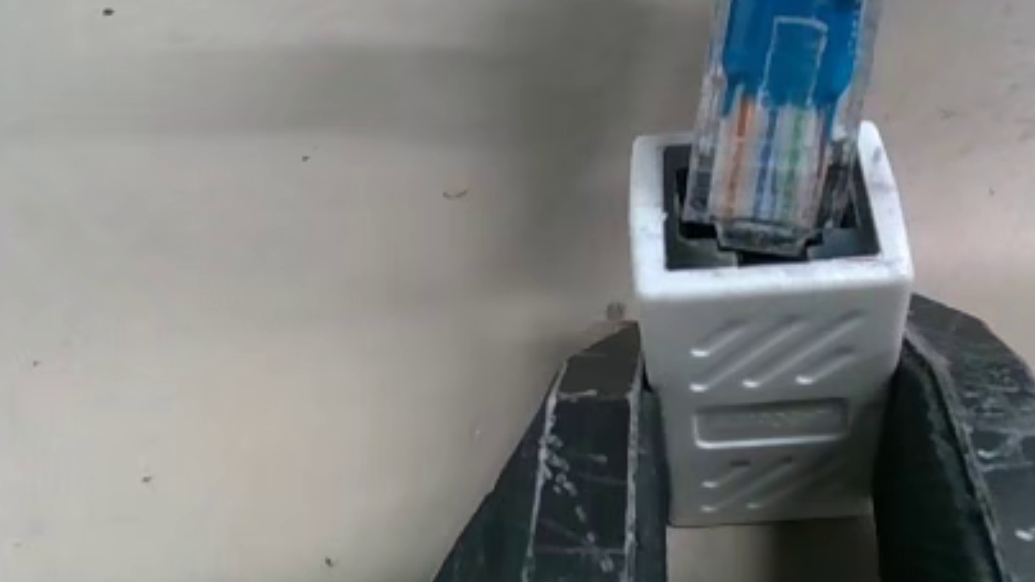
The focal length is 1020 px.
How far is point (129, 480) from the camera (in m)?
0.096
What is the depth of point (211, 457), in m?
0.098
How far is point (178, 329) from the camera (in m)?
0.107
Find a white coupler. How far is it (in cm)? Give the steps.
Pixel: (772, 352)
Endpoints: (642, 332), (905, 317)
Span in the image = √((905 - 642)² + (332 - 317)²) = 263 px
Real span ≈ 2.0 cm
Distance = focal length × real span / span in the image = 1020 × 2.0 / 263 = 7.8 cm
